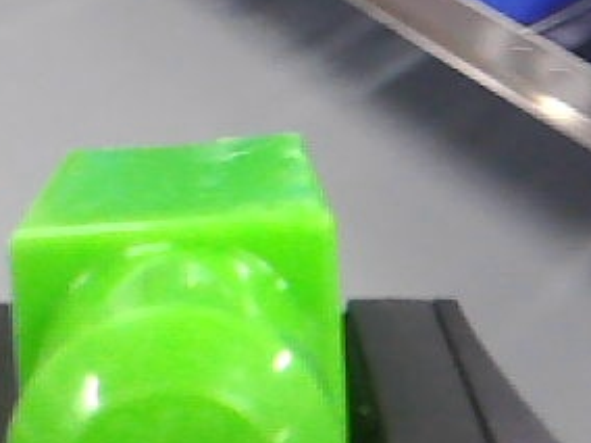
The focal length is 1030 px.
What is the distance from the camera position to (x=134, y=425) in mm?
85

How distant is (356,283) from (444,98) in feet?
1.560

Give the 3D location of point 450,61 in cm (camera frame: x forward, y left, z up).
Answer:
(152.2, -22.4, 23.2)

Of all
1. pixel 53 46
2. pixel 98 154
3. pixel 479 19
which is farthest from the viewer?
pixel 53 46

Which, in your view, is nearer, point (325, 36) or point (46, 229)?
point (46, 229)

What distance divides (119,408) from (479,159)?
1724 mm

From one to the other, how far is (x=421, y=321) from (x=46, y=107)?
170.6 centimetres

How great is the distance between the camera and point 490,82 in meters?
1.491

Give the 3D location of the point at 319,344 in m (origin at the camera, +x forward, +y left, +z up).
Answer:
(0.099, -0.002, -0.011)

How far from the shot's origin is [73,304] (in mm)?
98

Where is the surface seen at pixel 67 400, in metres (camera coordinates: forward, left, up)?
(0.087, 0.019, -0.015)

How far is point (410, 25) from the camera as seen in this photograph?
1.539m

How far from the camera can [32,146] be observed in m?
1.680

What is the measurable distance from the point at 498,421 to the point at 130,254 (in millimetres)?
36

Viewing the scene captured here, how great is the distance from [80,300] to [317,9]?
77.83 inches

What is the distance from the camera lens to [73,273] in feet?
0.331

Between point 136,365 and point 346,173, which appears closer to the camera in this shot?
point 136,365

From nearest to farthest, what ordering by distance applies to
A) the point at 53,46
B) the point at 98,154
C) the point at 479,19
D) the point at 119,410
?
the point at 119,410
the point at 98,154
the point at 479,19
the point at 53,46

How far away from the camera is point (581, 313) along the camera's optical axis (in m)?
1.571

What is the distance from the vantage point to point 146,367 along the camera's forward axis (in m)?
0.087

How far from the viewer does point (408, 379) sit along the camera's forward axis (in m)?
0.102

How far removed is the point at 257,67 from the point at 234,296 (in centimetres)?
180.9

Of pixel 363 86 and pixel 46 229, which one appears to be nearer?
pixel 46 229
